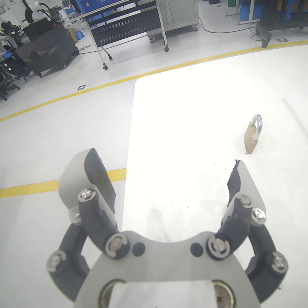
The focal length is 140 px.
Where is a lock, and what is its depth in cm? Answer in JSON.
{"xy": [252, 137], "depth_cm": 22.7}
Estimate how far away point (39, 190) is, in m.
1.16
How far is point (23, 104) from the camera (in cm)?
226.3
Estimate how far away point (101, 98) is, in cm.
177.1
